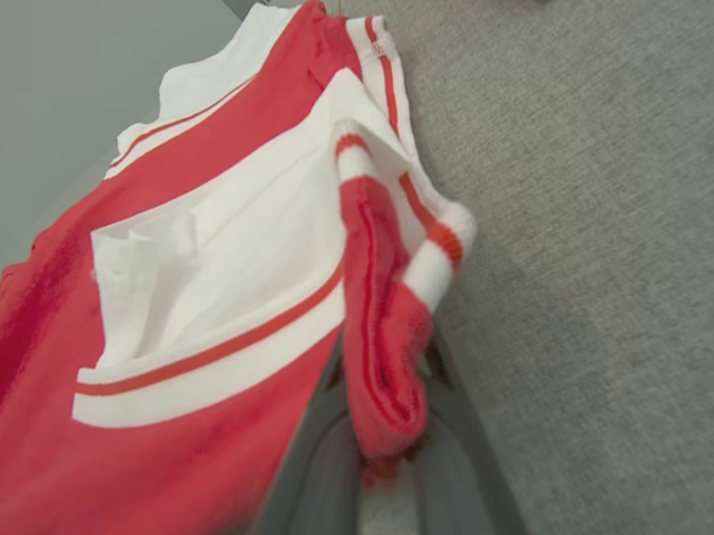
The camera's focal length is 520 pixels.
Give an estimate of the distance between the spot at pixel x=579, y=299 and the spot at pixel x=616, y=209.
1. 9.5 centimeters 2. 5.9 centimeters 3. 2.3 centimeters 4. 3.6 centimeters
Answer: 3
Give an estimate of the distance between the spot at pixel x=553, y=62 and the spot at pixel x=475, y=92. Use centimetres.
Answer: 2.3 centimeters
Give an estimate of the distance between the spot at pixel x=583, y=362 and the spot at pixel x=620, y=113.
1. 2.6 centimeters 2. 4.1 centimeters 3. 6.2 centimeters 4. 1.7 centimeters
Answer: 3
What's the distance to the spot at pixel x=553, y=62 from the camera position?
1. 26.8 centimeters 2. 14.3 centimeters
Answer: 2
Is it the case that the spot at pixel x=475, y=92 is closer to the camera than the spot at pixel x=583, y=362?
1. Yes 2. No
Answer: 2
